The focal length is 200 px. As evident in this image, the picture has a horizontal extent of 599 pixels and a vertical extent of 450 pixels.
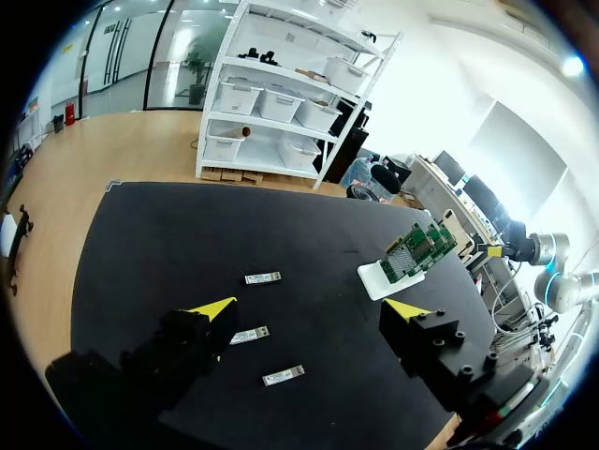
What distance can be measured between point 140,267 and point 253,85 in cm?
133.6

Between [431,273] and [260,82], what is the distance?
1.685 meters

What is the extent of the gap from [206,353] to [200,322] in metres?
0.016

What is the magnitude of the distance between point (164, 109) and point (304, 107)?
2.432 metres

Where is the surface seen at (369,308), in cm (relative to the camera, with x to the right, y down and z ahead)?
(11.5, 15.1, 34.1)

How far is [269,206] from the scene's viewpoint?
0.416m

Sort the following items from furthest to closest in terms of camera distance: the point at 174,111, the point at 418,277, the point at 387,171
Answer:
the point at 174,111
the point at 387,171
the point at 418,277

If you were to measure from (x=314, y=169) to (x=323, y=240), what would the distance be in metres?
1.604

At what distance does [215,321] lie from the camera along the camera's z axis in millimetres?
79

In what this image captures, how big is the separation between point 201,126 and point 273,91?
0.568 meters

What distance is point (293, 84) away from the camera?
1444mm

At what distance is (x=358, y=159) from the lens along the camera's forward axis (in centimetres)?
209.6

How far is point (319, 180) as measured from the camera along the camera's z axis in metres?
1.903

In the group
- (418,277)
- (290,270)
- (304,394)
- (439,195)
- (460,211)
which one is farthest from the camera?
(439,195)

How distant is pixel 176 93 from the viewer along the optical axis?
218.7cm

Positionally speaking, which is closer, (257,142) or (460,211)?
(257,142)

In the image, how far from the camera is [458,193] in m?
2.172

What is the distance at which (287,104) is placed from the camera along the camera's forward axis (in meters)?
1.201

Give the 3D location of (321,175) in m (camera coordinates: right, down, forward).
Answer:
(0.125, -0.519, 1.866)

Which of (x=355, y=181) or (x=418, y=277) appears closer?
(x=418, y=277)

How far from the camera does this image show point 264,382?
19.2 cm

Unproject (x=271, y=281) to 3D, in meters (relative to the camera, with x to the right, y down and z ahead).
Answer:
(-0.058, 0.083, 0.302)

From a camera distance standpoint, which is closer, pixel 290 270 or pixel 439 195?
pixel 290 270
